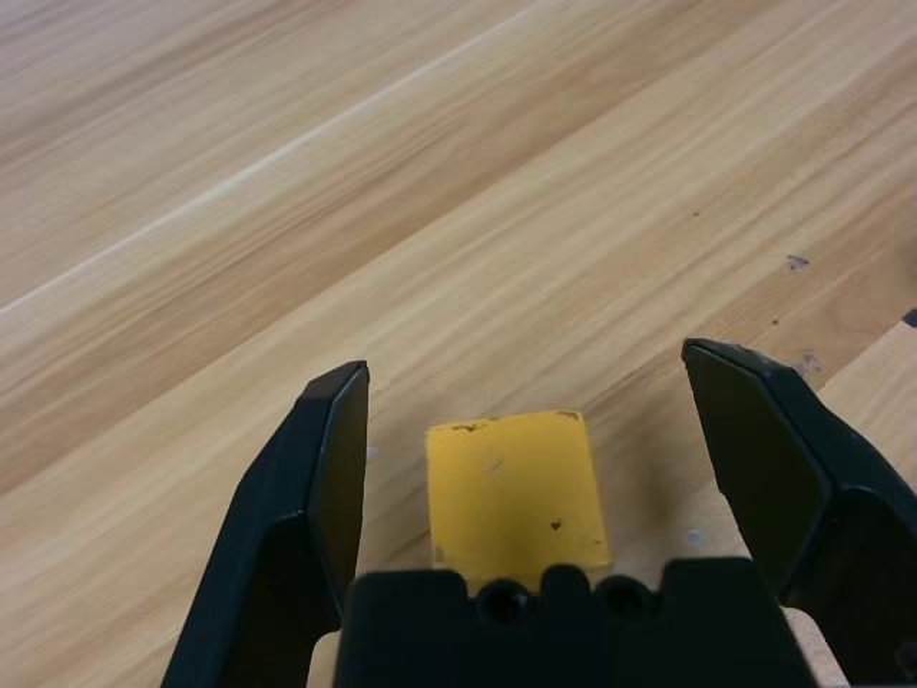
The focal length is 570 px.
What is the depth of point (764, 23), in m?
0.254
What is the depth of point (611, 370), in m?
0.185
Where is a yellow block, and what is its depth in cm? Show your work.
Pixel: (516, 486)
Opposite edges: (431, 515), (598, 493)
Span in the image = sqrt((598 - 431)^2 + (515 - 493)^2) = 168 px
Physical span: about 3.9 cm
Distance from the camera = focal length * physical span / span in the image = 570 * 3.9 / 168 = 13.2 cm
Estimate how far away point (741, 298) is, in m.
0.191
